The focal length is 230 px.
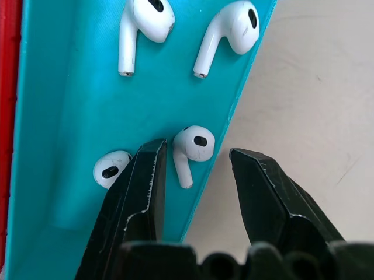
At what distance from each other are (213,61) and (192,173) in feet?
0.171

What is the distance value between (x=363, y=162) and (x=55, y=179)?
0.157 meters

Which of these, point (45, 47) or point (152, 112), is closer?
point (45, 47)

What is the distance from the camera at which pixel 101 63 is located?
9.0 centimetres

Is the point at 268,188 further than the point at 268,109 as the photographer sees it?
No

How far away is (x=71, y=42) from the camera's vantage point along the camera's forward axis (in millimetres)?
84

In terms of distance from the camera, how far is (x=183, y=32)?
91 mm

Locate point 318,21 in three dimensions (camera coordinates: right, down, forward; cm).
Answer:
(5.7, -5.0, 9.6)

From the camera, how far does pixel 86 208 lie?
11.1 cm

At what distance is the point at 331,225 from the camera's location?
61 millimetres

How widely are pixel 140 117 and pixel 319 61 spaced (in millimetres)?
85

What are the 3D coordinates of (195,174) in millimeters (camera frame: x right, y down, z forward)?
(5, 17, 111)

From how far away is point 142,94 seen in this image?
0.097m

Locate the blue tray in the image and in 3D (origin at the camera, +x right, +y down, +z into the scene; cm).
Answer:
(65, 111), at (-4.9, -1.2, 9.4)

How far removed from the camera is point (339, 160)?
12.2cm

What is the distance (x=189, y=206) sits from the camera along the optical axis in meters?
0.114

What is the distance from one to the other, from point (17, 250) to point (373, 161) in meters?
0.171

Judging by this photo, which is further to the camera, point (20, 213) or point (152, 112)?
point (152, 112)
